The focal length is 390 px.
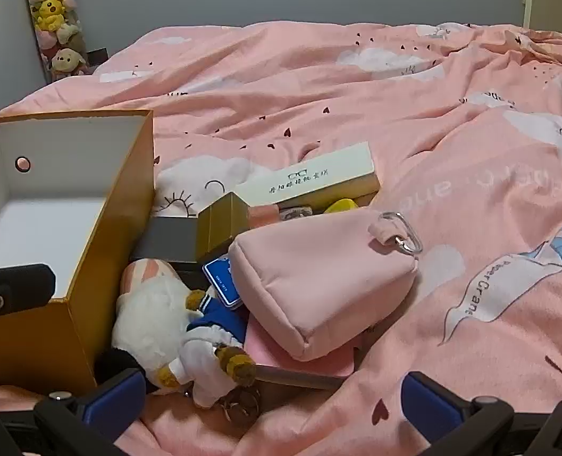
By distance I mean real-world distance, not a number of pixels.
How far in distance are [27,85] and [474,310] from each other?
2.325 m

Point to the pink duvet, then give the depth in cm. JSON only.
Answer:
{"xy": [468, 144], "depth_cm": 35.7}

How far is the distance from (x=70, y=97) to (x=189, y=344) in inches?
26.37

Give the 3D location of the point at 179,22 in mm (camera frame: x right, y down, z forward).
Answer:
(-535, -1140, 1924)

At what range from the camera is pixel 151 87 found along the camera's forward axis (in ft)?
2.296

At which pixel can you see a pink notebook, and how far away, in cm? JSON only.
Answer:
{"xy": [310, 368], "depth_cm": 23.2}

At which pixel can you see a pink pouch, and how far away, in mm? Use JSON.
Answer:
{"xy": [324, 283], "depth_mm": 229}

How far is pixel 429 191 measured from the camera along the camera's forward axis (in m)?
0.305

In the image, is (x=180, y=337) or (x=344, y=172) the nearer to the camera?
(x=180, y=337)

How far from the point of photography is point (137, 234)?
36.7 cm

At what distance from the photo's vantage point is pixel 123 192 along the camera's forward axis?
1.047 ft

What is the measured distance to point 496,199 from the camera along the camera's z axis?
0.264 metres

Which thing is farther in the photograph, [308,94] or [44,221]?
[308,94]

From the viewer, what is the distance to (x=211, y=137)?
548 mm

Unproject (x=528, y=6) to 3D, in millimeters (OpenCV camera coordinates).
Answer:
(1249, -1182, 1515)

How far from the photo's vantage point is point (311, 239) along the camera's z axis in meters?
0.258

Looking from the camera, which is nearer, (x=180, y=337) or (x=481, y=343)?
(x=481, y=343)

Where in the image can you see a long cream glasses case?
[313,176]

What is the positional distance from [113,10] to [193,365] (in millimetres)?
2261

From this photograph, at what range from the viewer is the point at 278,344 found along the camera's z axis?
0.241 metres

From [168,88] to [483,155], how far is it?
0.583 meters
